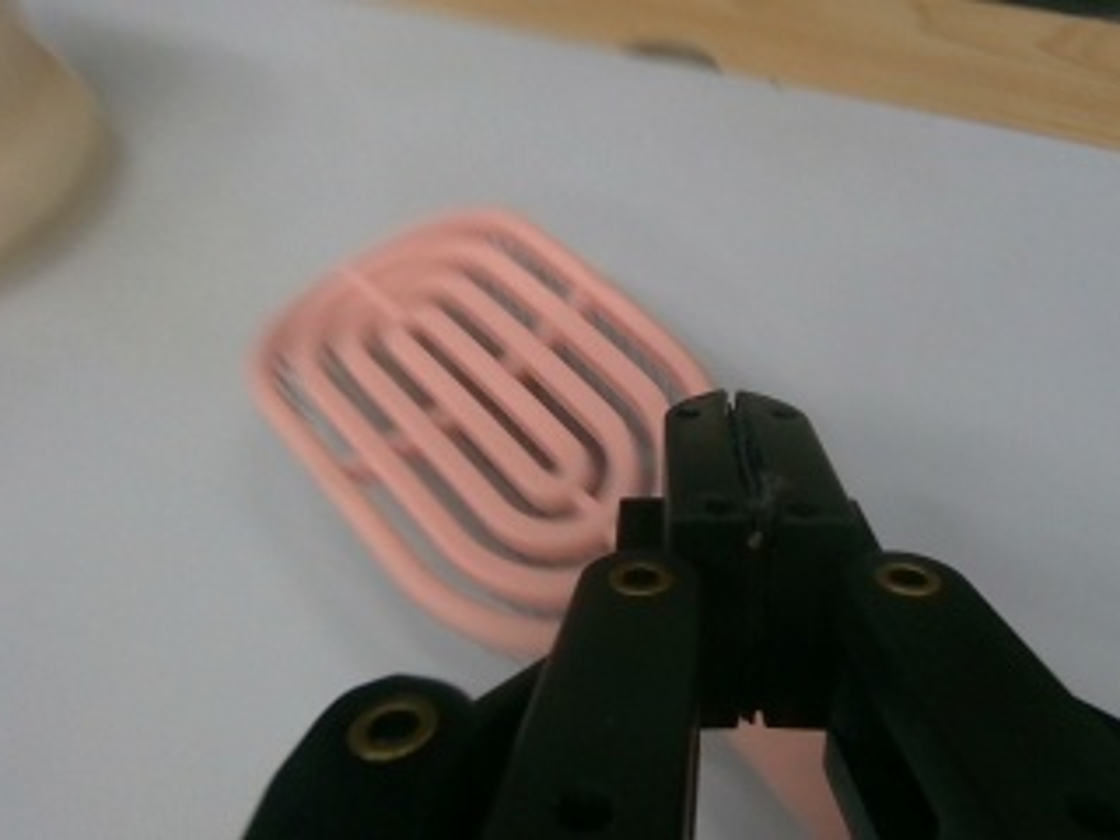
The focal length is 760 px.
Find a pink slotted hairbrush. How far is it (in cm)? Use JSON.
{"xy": [456, 404], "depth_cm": 15.6}
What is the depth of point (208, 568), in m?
0.176
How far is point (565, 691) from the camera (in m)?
0.058
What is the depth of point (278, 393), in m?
0.166
